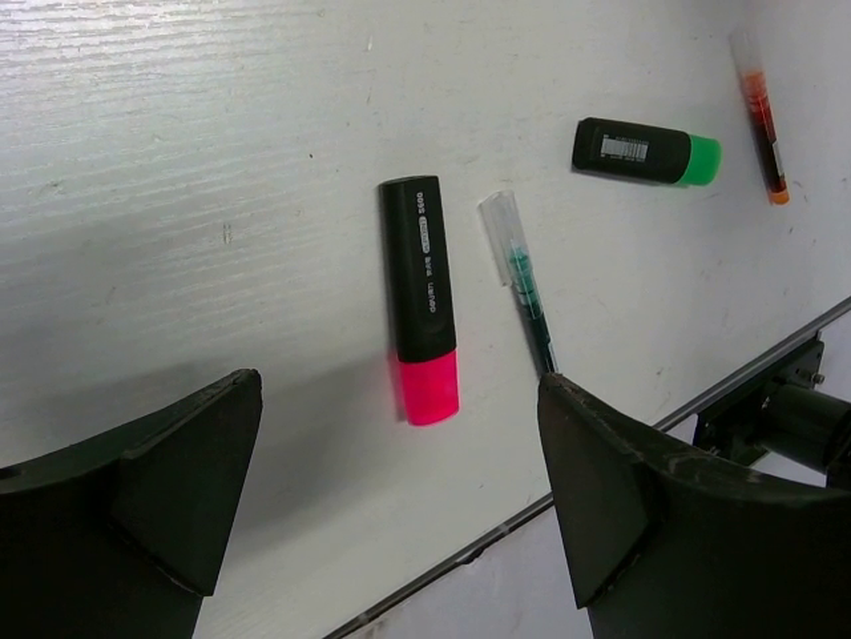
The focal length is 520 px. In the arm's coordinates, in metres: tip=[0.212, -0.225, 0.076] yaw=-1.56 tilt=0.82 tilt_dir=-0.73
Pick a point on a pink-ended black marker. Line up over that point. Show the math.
Pink-ended black marker: pixel (415, 233)
Where the gripper would land: (305, 326)
Gap right in the picture ≈ 0.041 m
Gap up in the picture ≈ 0.034 m
Picture right, in the arm's axes = (cos(yaw), sin(yaw)) = (cos(-1.56), sin(-1.56)) = (0.011, -1.000)
Picture up, in the arm's axes = (-sin(yaw), cos(yaw)) = (1.000, 0.011)
Move = gap right × picture right + gap up × picture up = 0.041 × (0.011, -1.000) + 0.034 × (1.000, 0.011) = (0.034, -0.041) m
Goal = tip + move = (0.212, -0.225) + (0.034, -0.041) = (0.246, -0.266) m
Distance to move = √(0.034² + (-0.041)²) = 0.053 m
Lined up before the move (within 0.02 m)? 0.053 ≥ 0.02, so no
